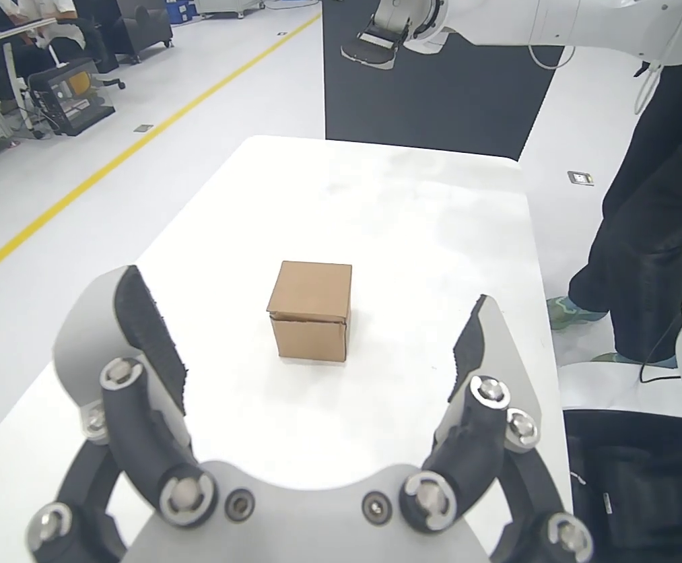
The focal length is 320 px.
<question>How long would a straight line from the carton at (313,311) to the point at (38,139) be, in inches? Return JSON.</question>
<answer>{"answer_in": 130}</answer>
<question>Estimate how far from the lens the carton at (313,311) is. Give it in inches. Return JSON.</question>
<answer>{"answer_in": 13}</answer>
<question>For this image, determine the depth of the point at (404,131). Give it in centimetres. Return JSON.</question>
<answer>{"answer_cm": 122}</answer>
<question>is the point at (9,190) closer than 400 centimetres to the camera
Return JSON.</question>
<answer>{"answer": true}</answer>
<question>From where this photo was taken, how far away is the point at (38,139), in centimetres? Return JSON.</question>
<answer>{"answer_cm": 225}</answer>
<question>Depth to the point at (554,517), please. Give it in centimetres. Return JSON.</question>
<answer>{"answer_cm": 7}</answer>
